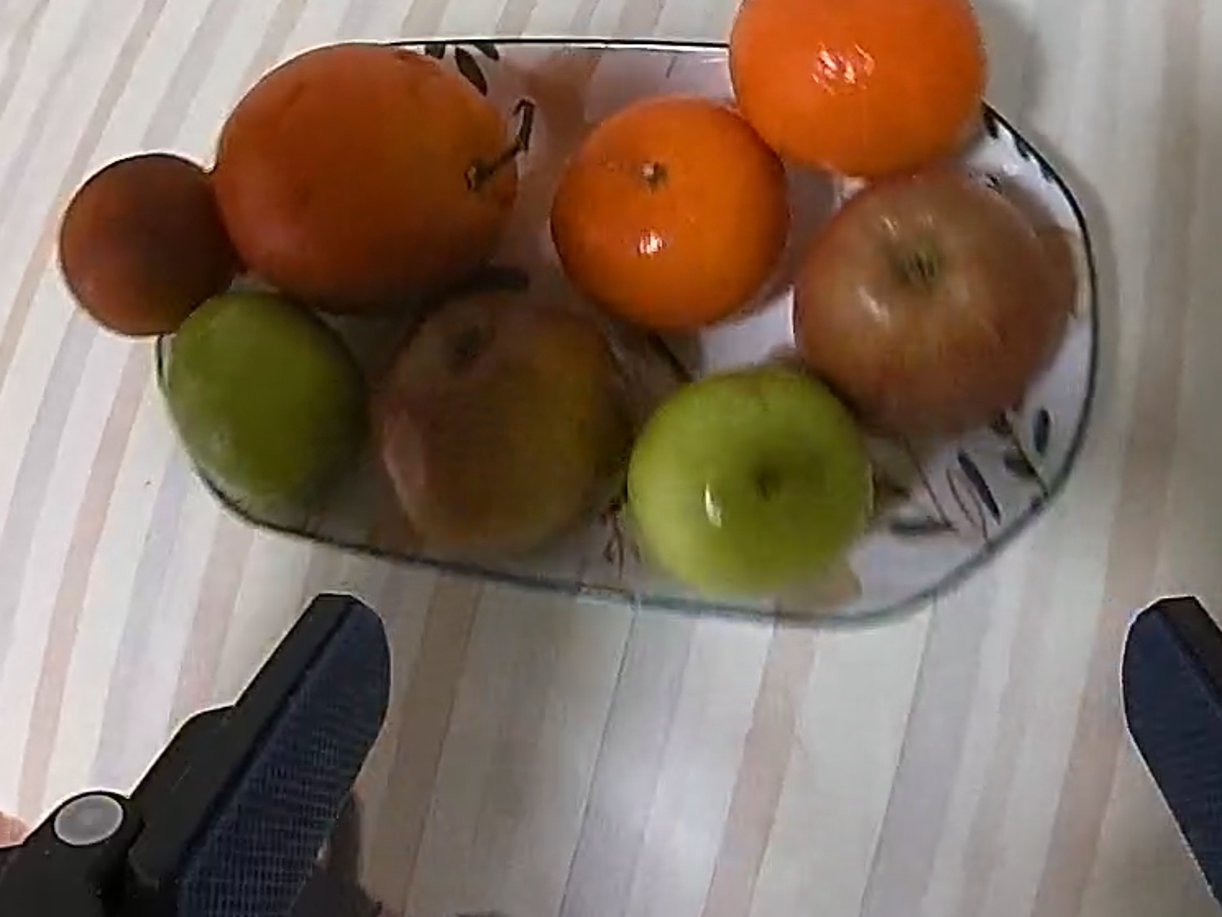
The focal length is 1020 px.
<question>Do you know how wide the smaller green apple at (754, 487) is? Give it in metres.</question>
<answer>0.052 meters.</answer>
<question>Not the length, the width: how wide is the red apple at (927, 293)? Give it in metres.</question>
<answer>0.057 meters.</answer>
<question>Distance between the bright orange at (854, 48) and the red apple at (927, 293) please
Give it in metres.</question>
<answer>0.061 meters.</answer>
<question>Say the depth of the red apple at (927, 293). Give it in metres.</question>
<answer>0.212 meters.</answer>
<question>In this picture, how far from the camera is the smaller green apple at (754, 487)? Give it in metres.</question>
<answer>0.205 meters.</answer>
